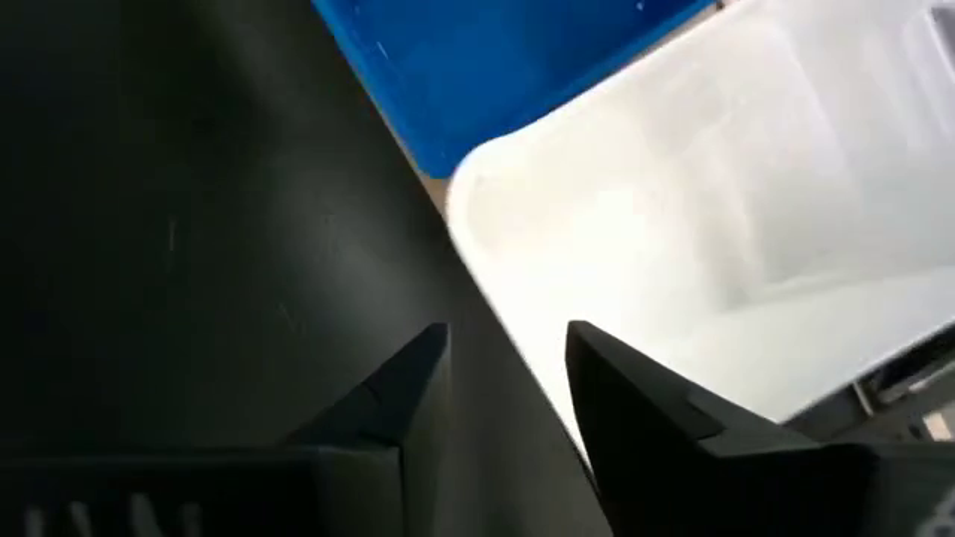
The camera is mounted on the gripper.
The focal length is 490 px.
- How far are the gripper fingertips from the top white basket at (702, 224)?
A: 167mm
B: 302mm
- A
